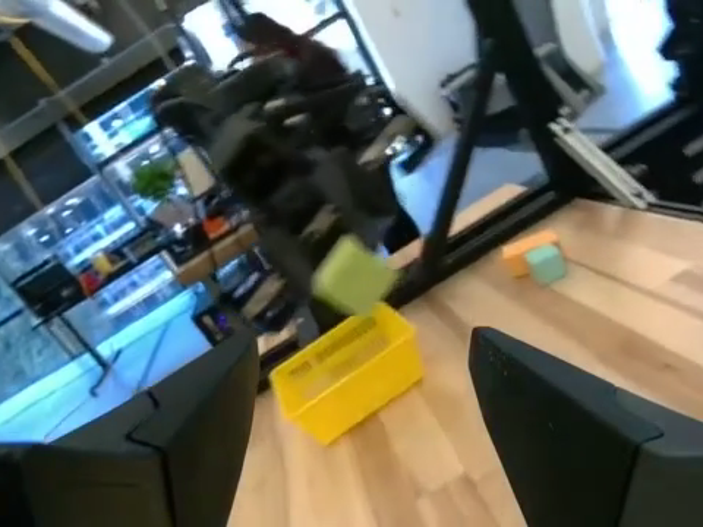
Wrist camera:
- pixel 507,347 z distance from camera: 9.4 cm
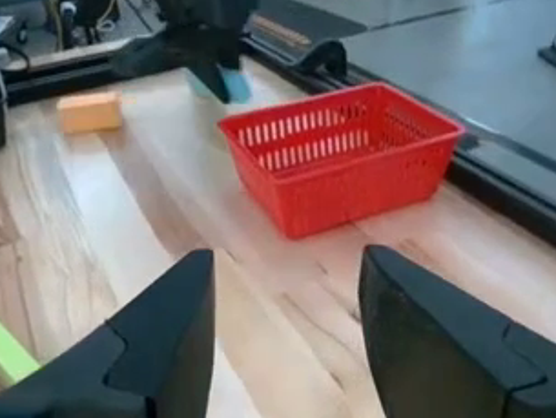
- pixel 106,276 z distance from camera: 39.2 cm
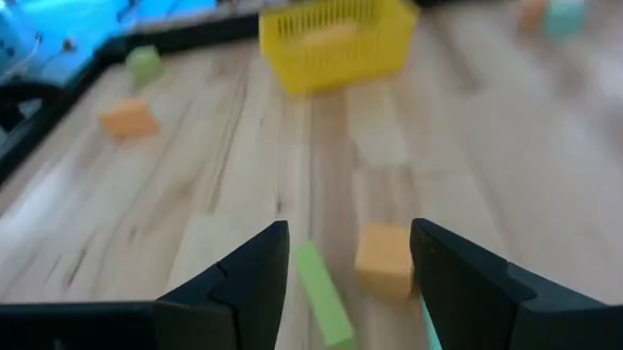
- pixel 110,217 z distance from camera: 28.7 cm
